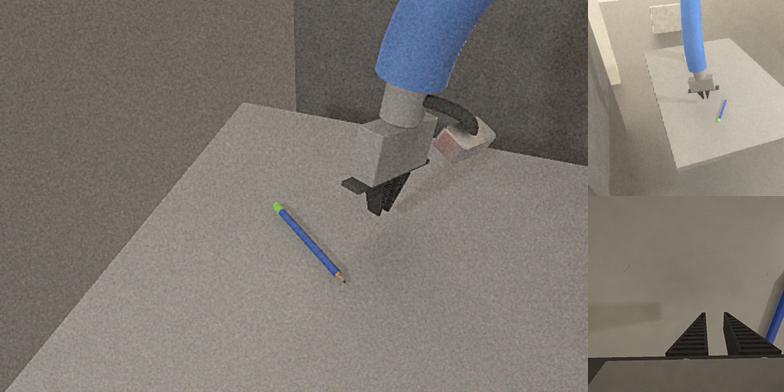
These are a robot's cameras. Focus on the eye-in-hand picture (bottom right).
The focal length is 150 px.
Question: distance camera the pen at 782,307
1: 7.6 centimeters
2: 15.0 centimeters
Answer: 2

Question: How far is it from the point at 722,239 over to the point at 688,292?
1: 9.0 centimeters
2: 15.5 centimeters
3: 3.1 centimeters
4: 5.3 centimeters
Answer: 4

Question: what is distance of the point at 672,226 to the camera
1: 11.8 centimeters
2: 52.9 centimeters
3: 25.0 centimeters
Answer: 1

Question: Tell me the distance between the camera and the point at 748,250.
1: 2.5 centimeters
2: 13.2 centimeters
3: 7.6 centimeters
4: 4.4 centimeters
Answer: 2

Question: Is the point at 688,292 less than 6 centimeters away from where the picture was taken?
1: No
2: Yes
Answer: 1

